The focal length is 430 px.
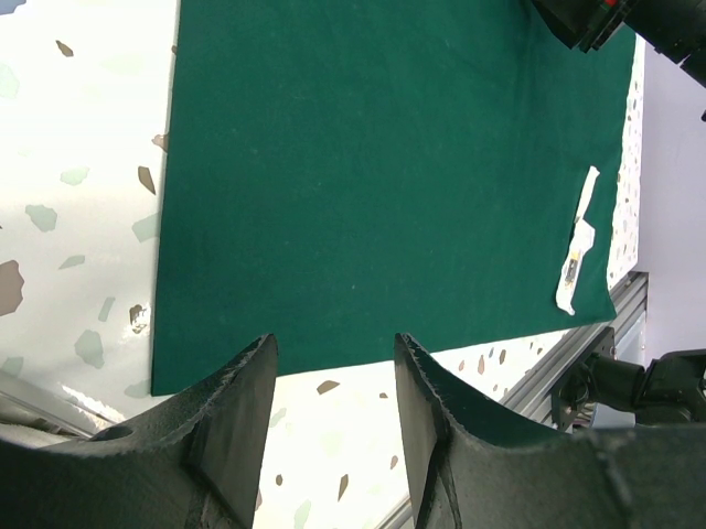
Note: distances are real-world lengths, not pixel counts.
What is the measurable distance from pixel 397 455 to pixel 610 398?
0.361m

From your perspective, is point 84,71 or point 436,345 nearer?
point 84,71

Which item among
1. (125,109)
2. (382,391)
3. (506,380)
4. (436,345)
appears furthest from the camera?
(506,380)

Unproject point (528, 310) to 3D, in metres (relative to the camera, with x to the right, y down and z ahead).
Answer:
(0.176, 0.044, 0.448)

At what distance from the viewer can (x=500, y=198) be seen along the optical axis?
1.260ft

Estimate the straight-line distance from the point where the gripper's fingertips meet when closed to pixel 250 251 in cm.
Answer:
9.3

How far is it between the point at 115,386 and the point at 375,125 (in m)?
0.201

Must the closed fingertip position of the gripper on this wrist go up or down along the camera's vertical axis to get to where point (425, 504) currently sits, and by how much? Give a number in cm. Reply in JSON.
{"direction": "down", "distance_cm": 2.4}

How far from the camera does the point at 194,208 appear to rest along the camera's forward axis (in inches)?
7.81

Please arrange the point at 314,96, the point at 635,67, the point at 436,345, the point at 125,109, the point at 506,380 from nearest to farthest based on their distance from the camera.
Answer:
the point at 125,109 → the point at 314,96 → the point at 436,345 → the point at 506,380 → the point at 635,67

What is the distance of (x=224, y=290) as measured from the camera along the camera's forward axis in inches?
8.38

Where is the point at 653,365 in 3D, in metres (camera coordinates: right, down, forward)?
(0.365, 0.121, 0.529)

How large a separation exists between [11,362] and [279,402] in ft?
0.418

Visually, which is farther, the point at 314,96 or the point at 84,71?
the point at 314,96

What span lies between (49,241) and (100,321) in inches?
1.46

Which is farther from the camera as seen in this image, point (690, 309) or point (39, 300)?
point (690, 309)

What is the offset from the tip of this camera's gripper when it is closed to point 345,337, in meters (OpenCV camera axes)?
(-0.001, 0.020, 0.125)

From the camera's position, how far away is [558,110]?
1.462 feet

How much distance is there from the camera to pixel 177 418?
0.259 ft

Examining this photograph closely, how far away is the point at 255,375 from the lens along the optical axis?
0.362ft

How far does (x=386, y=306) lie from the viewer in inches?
11.65

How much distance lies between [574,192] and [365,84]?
0.339m

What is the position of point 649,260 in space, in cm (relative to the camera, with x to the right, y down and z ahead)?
(50.4, -1.3, 74.3)

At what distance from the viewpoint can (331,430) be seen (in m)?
0.275

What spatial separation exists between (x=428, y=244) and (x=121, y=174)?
208 millimetres

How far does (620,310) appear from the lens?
0.684 metres

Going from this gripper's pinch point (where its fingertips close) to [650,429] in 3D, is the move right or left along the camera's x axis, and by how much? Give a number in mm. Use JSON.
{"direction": "right", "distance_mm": 31}
